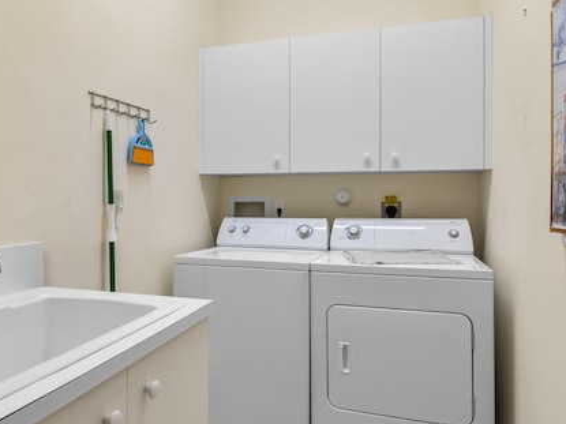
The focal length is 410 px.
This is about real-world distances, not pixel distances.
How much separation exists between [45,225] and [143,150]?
1.87 ft

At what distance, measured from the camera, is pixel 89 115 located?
5.02 feet

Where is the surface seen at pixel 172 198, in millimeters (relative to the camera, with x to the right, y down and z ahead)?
(-570, -71, 2100)

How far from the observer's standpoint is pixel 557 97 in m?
1.14

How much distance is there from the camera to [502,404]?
1.84m

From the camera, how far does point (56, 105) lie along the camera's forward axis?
1.38 meters

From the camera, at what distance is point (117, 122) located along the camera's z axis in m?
1.69

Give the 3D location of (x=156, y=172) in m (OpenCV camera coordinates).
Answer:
(-0.61, -0.19, 1.95)

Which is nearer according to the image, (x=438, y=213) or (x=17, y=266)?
(x=17, y=266)

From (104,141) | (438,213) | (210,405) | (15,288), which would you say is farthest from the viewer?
(438,213)

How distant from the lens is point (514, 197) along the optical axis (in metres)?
1.59

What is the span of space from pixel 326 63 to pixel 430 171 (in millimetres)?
786

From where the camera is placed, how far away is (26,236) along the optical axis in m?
1.28

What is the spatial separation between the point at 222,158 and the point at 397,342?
52.1 inches

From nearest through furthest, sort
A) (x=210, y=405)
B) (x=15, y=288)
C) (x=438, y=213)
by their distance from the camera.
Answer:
(x=15, y=288) → (x=210, y=405) → (x=438, y=213)

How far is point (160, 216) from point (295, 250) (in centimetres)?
74

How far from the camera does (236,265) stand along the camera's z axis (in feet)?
6.29

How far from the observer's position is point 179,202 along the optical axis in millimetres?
2166

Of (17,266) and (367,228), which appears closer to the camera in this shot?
(17,266)

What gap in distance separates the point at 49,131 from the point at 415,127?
1.64 metres

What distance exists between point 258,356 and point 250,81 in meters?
1.47

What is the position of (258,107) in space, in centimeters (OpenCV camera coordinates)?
(-14, -59, 232)

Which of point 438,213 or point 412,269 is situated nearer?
point 412,269
